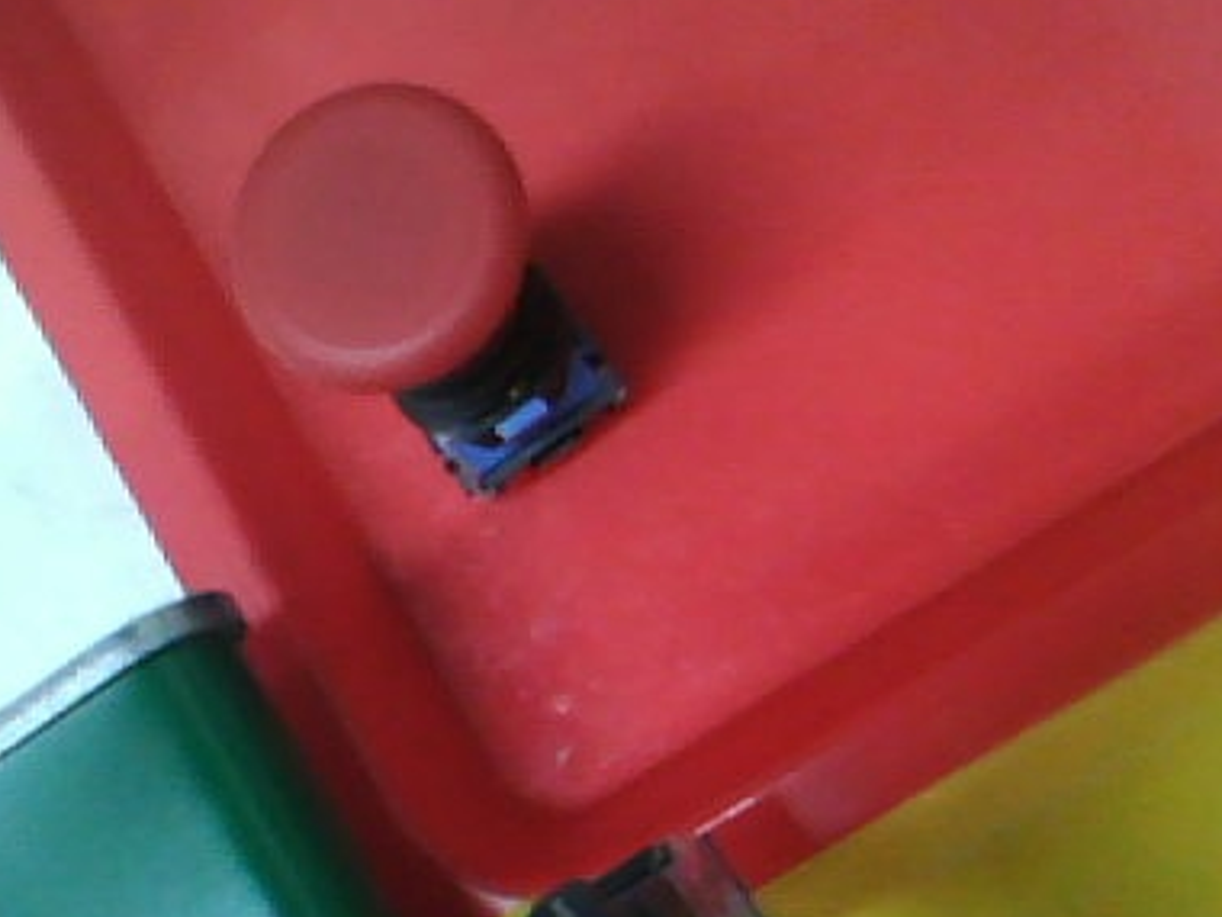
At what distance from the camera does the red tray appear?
That's 250 millimeters.

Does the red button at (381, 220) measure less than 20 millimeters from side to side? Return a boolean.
False

